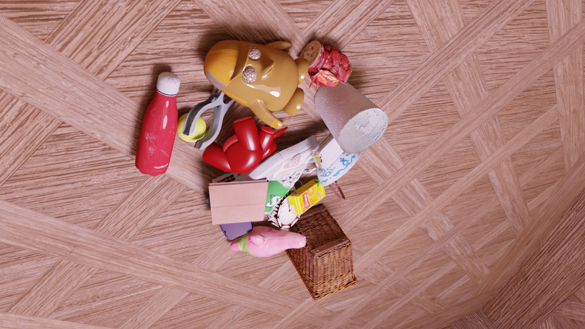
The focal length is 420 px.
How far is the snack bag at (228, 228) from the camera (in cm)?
119.1
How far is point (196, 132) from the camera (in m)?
0.902
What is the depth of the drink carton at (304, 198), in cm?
123.7
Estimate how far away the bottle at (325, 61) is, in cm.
96.4
